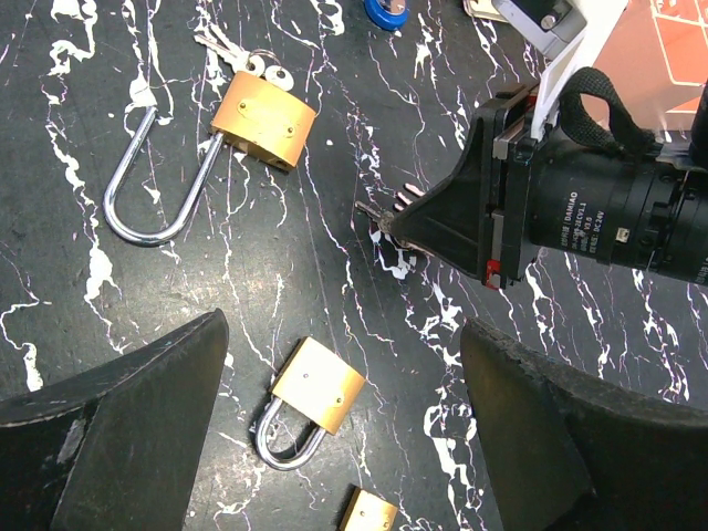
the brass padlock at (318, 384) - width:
4.6 centimetres
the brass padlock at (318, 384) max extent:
7.1 centimetres
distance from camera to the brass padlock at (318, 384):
25.3 centimetres
